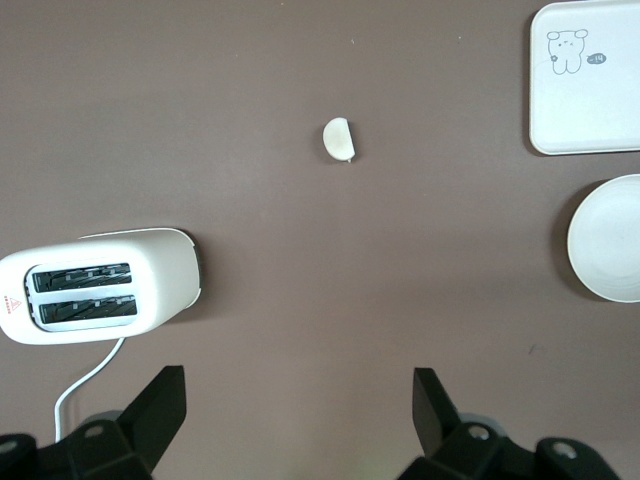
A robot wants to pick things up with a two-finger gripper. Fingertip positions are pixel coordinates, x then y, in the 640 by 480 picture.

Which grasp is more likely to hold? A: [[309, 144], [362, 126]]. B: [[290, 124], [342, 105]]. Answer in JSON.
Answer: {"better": "A", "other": "misses"}

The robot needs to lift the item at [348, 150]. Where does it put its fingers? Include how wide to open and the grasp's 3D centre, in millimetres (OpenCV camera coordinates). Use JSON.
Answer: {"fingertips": [[318, 146], [356, 136]], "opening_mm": 61, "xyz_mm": [23, -161, 610]}

